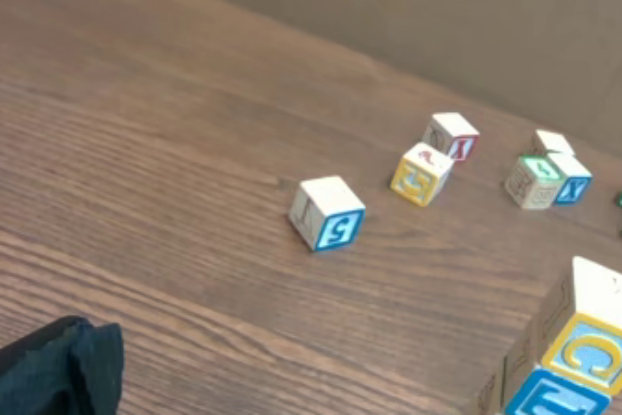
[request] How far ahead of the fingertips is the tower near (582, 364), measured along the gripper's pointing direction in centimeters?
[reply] 8.1 cm
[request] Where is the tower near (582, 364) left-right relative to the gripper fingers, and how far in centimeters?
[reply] right 6.5 cm
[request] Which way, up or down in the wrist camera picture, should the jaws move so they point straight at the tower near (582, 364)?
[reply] down
